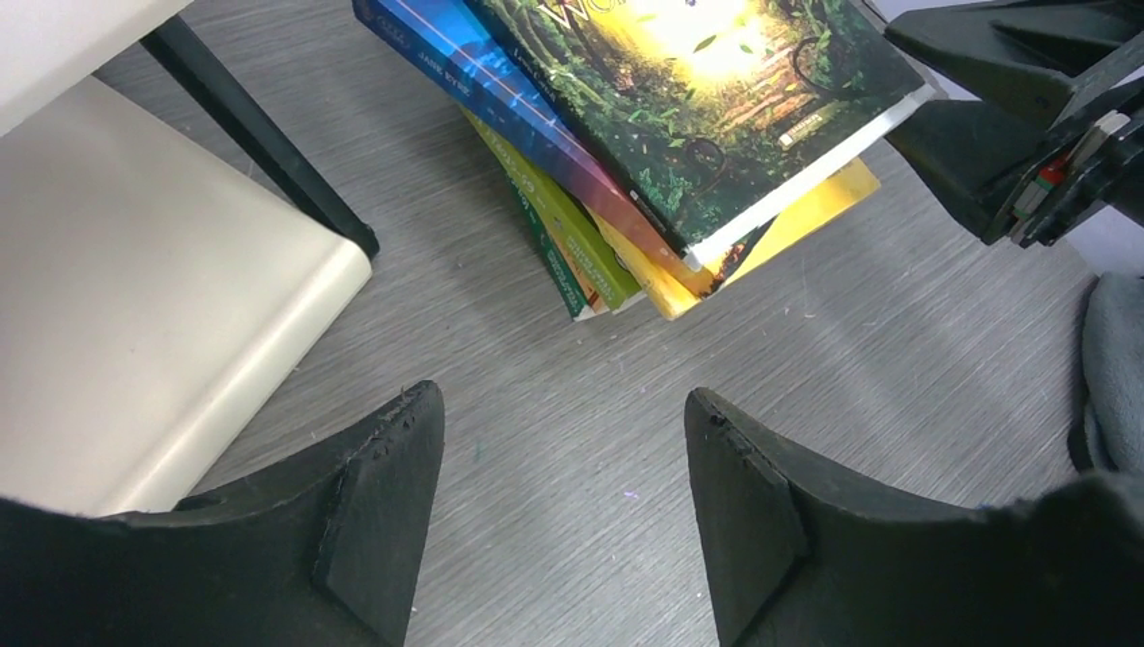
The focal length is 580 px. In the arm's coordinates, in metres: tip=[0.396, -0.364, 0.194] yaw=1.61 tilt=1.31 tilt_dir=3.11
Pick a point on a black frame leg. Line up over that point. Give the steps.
Black frame leg: at (173, 43)
Where the gripper would land: (482, 494)
Error right in the picture ≈ -0.147 m
Error up in the picture ≈ 0.152 m
Picture right, in the arm's axes = (cos(yaw), sin(yaw)) = (cos(1.61), sin(1.61)) = (-0.039, 0.999)
Picture up, in the arm's axes = (-sin(yaw), cos(yaw)) = (-0.999, -0.039)
Move = error right * picture right + error up * picture up = -0.147 * (-0.039, 0.999) + 0.152 * (-0.999, -0.039) = (-0.146, -0.153) m
Goal = tip + move = (0.396, -0.364) + (-0.146, -0.153) = (0.250, -0.517) m
Length of the move = sqrt((-0.146)^2 + (-0.153)^2) = 0.211 m
Lined up to begin with (within 0.02 m)? 0.211 >= 0.02, so no
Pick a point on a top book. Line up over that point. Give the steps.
Top book: at (725, 97)
Where the gripper would land: (482, 494)
Error right in the picture ≈ 0.074 m
Error up in the picture ≈ 0.143 m
Picture right, in the arm's axes = (cos(yaw), sin(yaw)) = (cos(1.61), sin(1.61)) = (-0.039, 0.999)
Picture up, in the arm's axes = (-sin(yaw), cos(yaw)) = (-0.999, -0.039)
Move = error right * picture right + error up * picture up = 0.074 * (-0.039, 0.999) + 0.143 * (-0.999, -0.039) = (-0.146, 0.068) m
Goal = tip + move = (0.396, -0.364) + (-0.146, 0.068) = (0.250, -0.296) m
Length of the move = sqrt((-0.146)^2 + 0.068^2) = 0.161 m
Lined up to begin with (within 0.02 m)? 0.161 >= 0.02, so no
